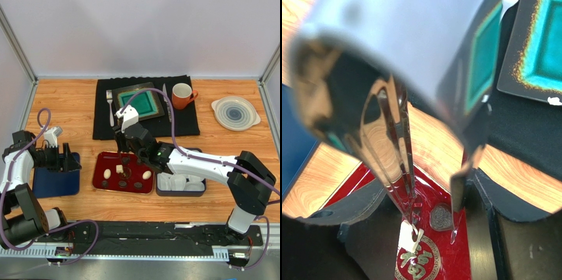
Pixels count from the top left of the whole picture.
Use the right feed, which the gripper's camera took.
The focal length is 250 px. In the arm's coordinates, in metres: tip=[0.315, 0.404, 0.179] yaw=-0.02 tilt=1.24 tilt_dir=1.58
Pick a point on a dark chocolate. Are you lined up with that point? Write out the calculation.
Dark chocolate: pixel (441, 216)
Spot straight below the gripper: (446, 199)
Offset right in the picture ≈ -0.005 m
Offset up in the picture ≈ -0.019 m
Picture right, in the arm's axes = (cos(yaw), sin(yaw)) = (cos(-0.02), sin(-0.02)) = (1.000, -0.020)
Picture up, in the arm's axes = (-sin(yaw), cos(yaw)) = (0.020, 1.000)
Move = offset right × picture right + offset up × picture up = -0.005 × (1.000, -0.020) + (-0.019) × (0.020, 1.000) = (-0.005, -0.019) m
Goal = tip + move = (0.315, 0.404) + (-0.005, -0.019) = (0.310, 0.385) m
Length of the move = √((-0.005)² + (-0.019)²) = 0.01965 m
Lined up (within 0.02 m)? 0.01965 < 0.02, so yes
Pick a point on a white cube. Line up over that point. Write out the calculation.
White cube: pixel (408, 236)
Spot straight below the gripper: (446, 199)
Offset right in the picture ≈ -0.041 m
Offset up in the picture ≈ -0.041 m
Picture right, in the arm's axes = (cos(yaw), sin(yaw)) = (cos(-0.02), sin(-0.02)) = (1.000, -0.020)
Picture up, in the arm's axes = (-sin(yaw), cos(yaw)) = (0.020, 1.000)
Move = offset right × picture right + offset up × picture up = -0.041 × (1.000, -0.020) + (-0.041) × (0.020, 1.000) = (-0.042, -0.040) m
Goal = tip + move = (0.315, 0.404) + (-0.042, -0.040) = (0.273, 0.364) m
Length of the move = √((-0.042)² + (-0.040)²) = 0.058 m
Already lined up (within 0.02 m)? 0.058 ≥ 0.02, so no
